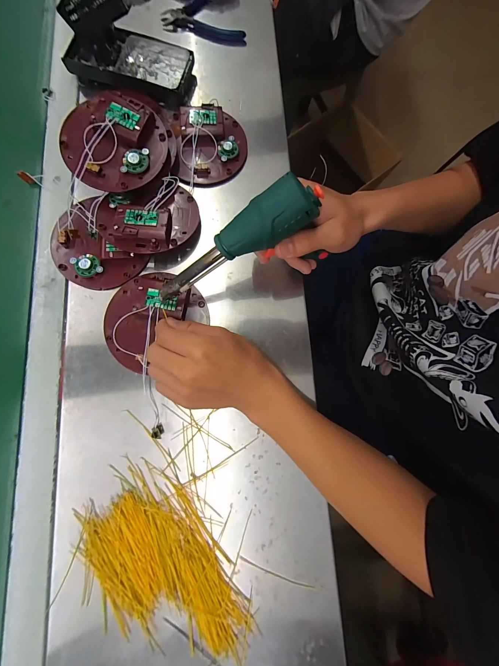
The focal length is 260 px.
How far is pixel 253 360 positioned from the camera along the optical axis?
27.9 centimetres

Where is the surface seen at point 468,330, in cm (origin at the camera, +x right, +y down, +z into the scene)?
(20.9, -0.7, 25.8)

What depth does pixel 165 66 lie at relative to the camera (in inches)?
13.35

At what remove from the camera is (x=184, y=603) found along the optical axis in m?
0.303

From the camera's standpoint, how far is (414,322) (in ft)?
1.104

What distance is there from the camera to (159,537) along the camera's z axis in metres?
0.306

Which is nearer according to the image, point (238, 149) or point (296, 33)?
point (238, 149)

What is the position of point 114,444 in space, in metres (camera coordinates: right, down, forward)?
(-0.151, 0.118, 0.312)

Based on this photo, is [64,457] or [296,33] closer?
[64,457]

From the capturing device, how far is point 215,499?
32.0 cm

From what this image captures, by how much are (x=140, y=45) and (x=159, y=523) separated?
0.627 m

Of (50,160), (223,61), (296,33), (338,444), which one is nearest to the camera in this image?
(338,444)

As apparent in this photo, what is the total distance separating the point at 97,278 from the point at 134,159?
149 mm

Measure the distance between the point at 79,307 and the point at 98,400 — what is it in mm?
114

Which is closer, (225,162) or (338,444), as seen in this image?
(338,444)

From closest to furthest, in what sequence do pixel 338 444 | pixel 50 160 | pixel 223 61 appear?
pixel 338 444, pixel 50 160, pixel 223 61

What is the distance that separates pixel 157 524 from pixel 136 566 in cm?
4.0

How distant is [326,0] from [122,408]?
986 mm

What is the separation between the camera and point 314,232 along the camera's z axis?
23.1 cm

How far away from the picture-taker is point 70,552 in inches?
11.81

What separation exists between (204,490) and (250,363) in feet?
0.514

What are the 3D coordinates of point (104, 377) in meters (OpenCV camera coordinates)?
(-0.171, 0.047, 0.318)

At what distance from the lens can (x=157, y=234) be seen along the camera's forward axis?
289 millimetres
